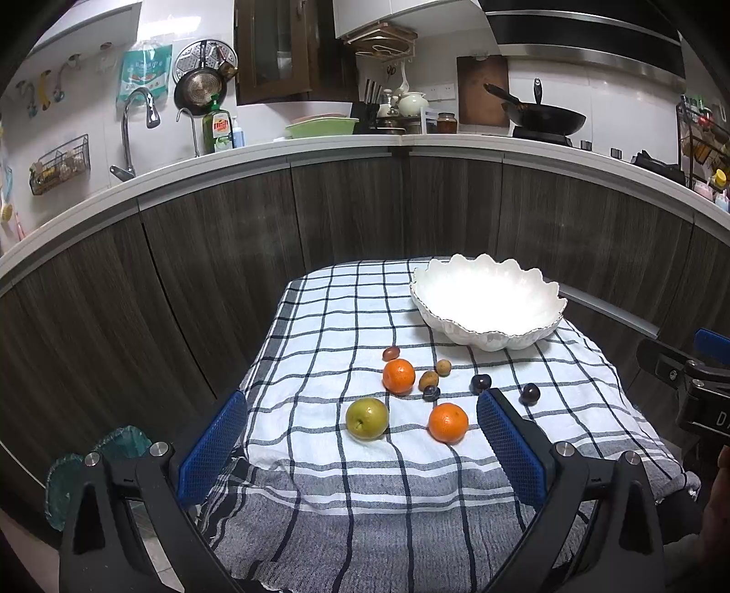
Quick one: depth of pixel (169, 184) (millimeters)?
460 mm from the camera.

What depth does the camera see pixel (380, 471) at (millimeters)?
The depth is 257 mm.

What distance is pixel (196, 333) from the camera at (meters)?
About 0.632 m.

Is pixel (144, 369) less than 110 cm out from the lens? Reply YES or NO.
YES

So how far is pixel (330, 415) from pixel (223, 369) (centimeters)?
I'd say 53.7 cm.

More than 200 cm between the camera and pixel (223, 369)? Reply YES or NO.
NO

